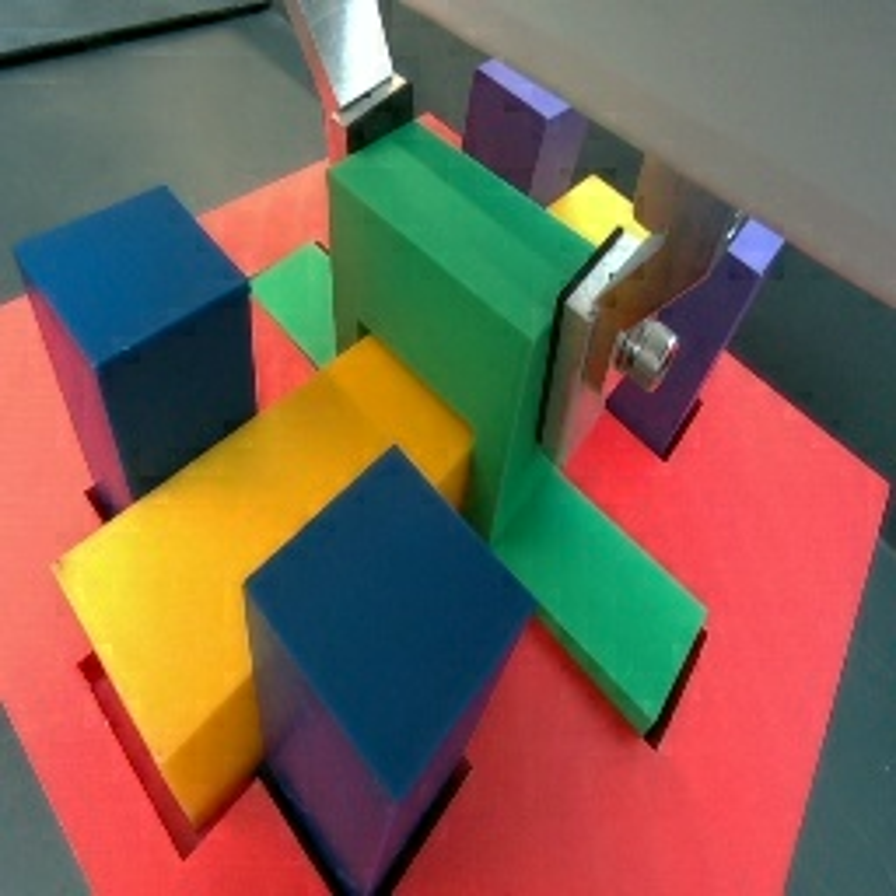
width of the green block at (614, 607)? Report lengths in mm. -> It measures about 31 millimetres.
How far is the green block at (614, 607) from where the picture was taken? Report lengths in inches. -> Looks like 5.4 inches.
